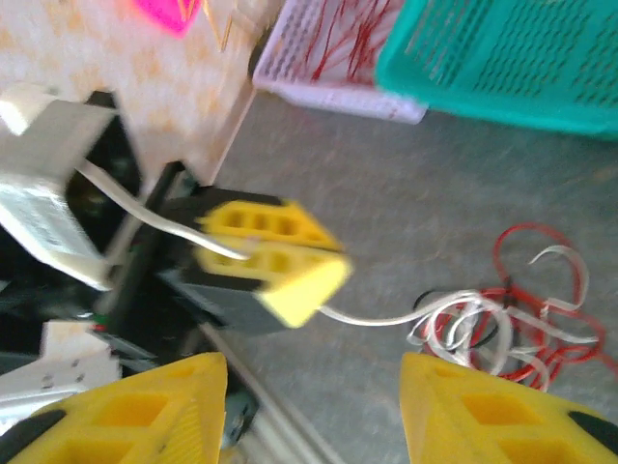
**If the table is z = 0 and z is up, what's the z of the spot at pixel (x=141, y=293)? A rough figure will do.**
293 millimeters

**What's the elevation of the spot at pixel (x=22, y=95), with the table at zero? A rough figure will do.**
348 millimeters

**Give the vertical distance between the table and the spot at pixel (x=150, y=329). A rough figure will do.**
283 millimeters

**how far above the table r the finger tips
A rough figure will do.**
291 millimeters

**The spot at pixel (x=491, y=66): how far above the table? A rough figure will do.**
0 millimeters

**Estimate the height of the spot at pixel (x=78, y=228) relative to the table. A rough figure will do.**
327 millimeters

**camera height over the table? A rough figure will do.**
369 millimeters

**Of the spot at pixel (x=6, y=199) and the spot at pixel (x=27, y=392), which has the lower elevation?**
The spot at pixel (x=27, y=392)

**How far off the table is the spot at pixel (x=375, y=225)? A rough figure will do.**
0 millimeters

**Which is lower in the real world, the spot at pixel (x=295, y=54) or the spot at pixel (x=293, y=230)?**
The spot at pixel (x=295, y=54)

